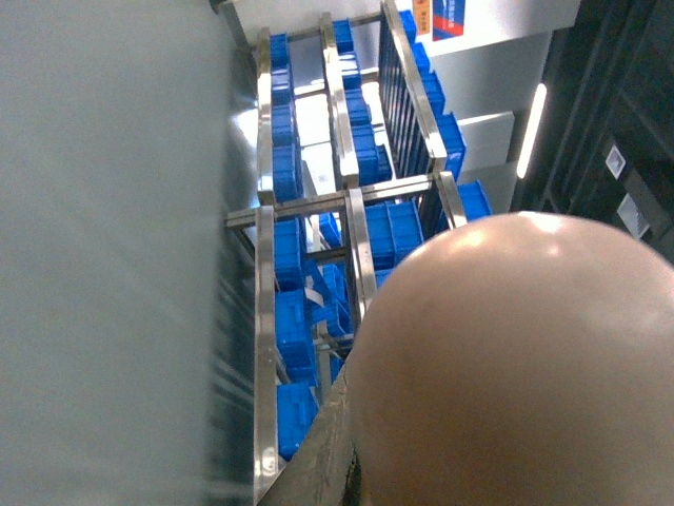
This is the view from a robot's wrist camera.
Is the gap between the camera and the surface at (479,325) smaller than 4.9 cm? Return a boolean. false
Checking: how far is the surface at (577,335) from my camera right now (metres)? 0.063
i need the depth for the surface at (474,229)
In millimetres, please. 83
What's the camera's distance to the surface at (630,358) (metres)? 0.061
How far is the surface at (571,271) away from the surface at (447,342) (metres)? 0.024
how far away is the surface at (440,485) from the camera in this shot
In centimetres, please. 6.5
